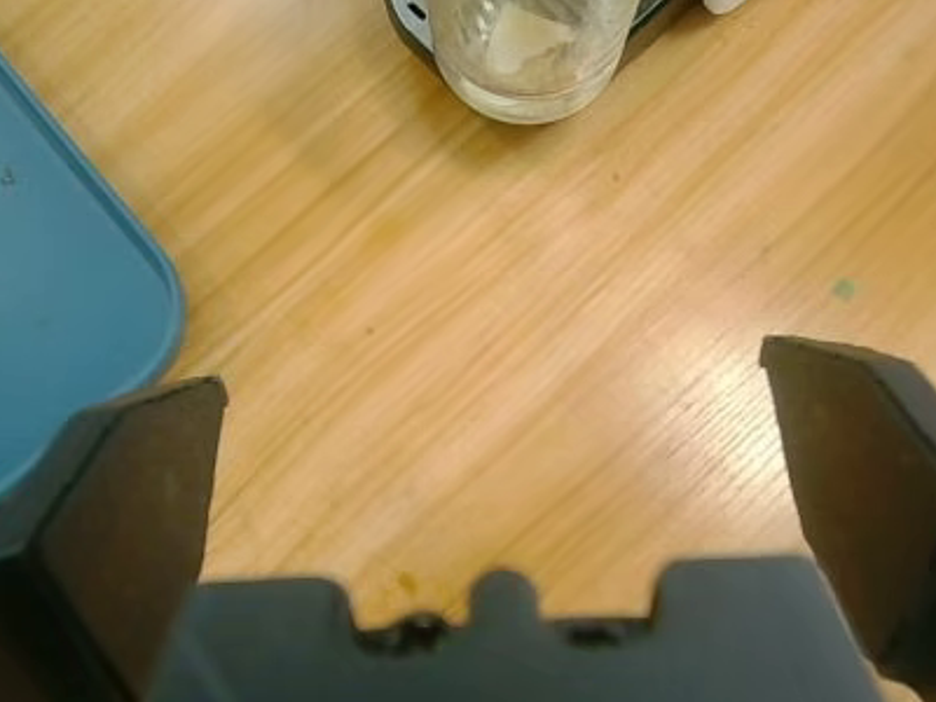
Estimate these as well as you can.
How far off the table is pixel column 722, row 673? 194 millimetres.
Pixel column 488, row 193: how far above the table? 0 millimetres.
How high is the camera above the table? 242 millimetres.
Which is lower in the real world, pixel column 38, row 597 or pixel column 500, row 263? Pixel column 500, row 263.
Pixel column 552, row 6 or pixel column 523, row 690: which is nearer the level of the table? Pixel column 552, row 6.
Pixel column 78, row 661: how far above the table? 158 millimetres.
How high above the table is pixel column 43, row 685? 161 millimetres.
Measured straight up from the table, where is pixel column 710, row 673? 194 millimetres.
